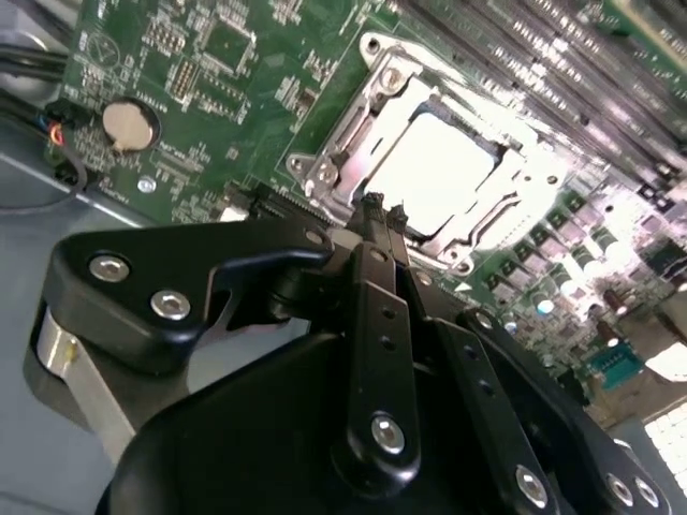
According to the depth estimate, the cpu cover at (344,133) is 16.9 cm from the camera.
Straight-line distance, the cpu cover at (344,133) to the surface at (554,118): 8.3 cm.
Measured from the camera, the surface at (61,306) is 6.9 cm away.
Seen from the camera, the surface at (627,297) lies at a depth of 21.0 cm.
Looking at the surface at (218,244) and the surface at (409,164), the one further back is the surface at (409,164).
